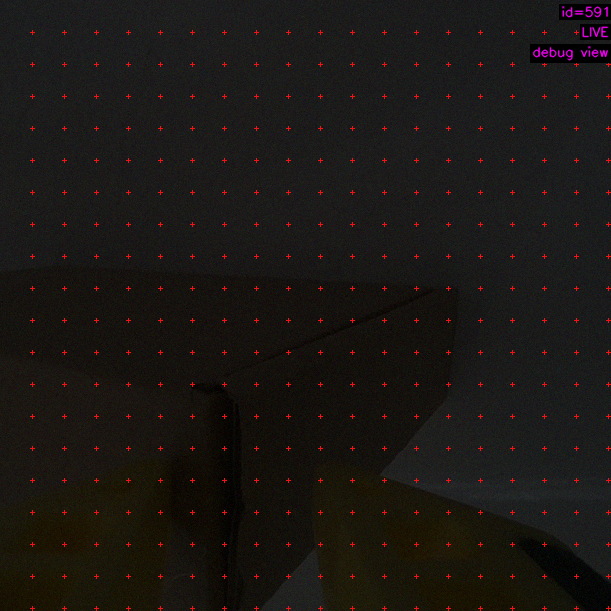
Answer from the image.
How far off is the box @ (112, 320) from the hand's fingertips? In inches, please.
approximately 3.3 inches
